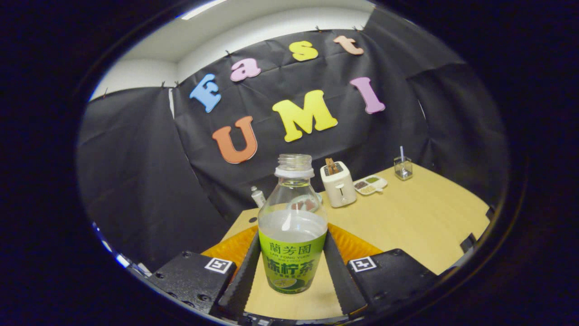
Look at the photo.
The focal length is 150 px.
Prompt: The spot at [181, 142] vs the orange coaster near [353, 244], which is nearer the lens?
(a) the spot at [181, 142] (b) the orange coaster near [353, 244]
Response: b

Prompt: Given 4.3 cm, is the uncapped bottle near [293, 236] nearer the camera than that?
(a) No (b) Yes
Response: a

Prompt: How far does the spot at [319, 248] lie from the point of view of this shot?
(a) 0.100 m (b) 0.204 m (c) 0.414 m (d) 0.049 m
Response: a

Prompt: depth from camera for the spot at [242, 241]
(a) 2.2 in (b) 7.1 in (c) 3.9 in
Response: c

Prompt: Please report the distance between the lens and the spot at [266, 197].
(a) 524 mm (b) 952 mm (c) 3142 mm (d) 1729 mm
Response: b

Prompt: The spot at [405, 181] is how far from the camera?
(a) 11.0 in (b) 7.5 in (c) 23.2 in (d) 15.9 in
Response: c

